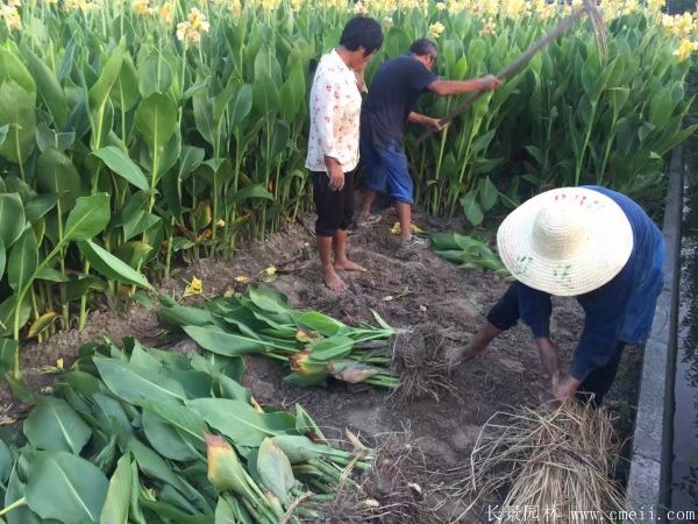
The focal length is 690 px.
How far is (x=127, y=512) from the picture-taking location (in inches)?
78.7

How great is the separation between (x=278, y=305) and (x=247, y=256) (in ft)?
2.95

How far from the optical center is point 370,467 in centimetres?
231

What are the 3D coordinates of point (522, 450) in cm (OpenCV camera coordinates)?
(61, 66, 246)

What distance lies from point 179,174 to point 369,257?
144cm

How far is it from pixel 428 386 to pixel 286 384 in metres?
0.62

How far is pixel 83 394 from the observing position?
2.59 meters

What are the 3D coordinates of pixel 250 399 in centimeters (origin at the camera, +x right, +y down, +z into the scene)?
(-37, 52, 262)

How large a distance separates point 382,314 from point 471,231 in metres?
1.70

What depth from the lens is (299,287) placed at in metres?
3.97

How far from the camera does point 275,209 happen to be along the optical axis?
4320 millimetres

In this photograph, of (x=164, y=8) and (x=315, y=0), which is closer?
(x=164, y=8)

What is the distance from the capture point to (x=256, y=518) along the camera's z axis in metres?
2.09

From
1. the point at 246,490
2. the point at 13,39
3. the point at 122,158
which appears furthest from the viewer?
the point at 13,39

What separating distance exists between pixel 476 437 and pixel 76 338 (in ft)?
6.13

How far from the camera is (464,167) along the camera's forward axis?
5000 millimetres

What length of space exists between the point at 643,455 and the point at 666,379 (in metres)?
0.65

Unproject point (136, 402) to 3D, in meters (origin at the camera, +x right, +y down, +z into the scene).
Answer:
(-0.72, 0.48, 2.36)

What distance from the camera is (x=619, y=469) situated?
2.65 m

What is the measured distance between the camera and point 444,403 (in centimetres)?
285

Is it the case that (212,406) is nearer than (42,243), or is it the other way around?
(212,406)

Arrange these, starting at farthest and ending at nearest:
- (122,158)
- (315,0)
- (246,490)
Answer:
1. (315,0)
2. (122,158)
3. (246,490)

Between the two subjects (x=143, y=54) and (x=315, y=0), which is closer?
(x=143, y=54)
